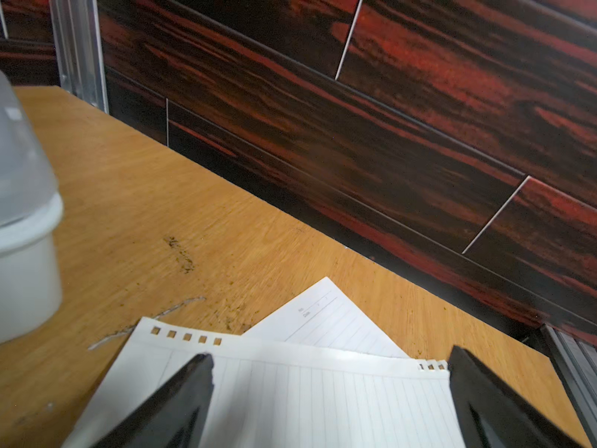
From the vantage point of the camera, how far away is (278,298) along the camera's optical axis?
0.21 metres

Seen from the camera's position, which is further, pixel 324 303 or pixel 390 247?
pixel 390 247

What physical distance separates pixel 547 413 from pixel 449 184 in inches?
8.78

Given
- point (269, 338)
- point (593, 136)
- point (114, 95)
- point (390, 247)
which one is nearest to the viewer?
point (269, 338)

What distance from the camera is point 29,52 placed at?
1.222 feet

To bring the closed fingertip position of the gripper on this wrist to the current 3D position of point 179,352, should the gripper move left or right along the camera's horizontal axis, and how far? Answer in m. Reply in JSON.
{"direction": "left", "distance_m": 0.081}

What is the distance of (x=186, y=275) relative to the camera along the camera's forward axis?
20.3 centimetres

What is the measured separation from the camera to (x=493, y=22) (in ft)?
0.68

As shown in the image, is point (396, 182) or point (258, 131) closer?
point (396, 182)

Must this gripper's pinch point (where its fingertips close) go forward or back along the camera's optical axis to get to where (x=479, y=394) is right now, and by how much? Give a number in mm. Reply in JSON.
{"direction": "back", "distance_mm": 22}

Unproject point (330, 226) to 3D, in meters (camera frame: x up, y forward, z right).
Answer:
(-0.004, 0.368, 0.049)

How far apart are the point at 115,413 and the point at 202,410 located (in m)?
0.07

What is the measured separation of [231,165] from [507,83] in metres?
0.35

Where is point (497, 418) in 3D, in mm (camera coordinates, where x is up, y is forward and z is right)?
(-51, 65, 56)

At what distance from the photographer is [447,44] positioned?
22.7cm

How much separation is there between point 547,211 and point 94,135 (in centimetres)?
51.5

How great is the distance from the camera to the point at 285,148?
345 mm

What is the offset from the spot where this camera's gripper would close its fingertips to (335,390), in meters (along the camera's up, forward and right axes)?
(-0.055, 0.074, 0.015)

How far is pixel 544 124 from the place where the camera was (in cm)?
22.1

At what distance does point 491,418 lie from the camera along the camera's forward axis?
0.07 metres

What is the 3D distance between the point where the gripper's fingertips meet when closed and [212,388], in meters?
0.04

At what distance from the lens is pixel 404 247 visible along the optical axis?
1.104ft

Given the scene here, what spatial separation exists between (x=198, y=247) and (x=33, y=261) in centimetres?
10.1

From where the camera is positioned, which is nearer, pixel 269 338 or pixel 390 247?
pixel 269 338

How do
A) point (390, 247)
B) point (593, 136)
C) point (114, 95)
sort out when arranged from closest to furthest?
point (593, 136) → point (390, 247) → point (114, 95)

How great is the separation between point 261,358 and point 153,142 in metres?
0.29

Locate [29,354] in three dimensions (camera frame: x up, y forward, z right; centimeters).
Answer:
(-6.1, 14.1, -13.3)
